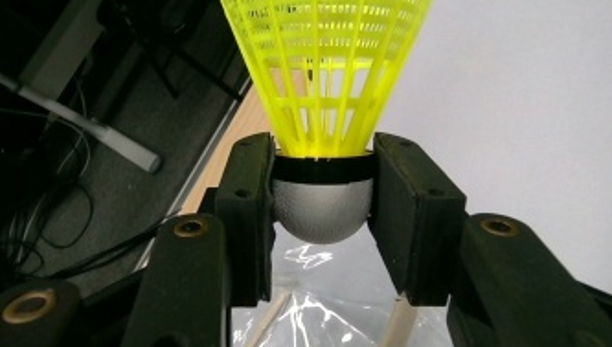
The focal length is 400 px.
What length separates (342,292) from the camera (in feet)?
1.125

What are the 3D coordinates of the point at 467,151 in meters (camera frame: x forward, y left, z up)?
(0.342, -0.137, 0.019)

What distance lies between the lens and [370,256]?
34.4cm

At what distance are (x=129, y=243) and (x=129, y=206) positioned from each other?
140 mm

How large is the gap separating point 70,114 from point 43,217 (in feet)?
1.500

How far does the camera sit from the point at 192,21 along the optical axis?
1035 millimetres

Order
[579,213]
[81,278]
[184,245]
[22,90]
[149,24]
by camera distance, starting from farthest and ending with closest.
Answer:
[81,278], [22,90], [149,24], [579,213], [184,245]

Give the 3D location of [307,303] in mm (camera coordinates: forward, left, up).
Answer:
(352, -1, -114)

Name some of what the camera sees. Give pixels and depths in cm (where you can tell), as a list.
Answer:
- transparent bag (324, 333)
- yellow shuttlecock (324, 57): 7.6 cm

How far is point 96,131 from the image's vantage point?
155.4 cm

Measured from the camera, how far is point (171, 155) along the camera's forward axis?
55.71 inches

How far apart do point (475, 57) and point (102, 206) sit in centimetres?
145.2

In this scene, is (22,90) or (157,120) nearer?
(22,90)

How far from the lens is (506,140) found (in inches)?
13.09

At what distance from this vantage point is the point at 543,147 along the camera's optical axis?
319mm

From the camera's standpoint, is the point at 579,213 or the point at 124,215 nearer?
the point at 579,213

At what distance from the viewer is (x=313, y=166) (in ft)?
0.283

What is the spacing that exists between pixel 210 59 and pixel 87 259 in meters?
0.855
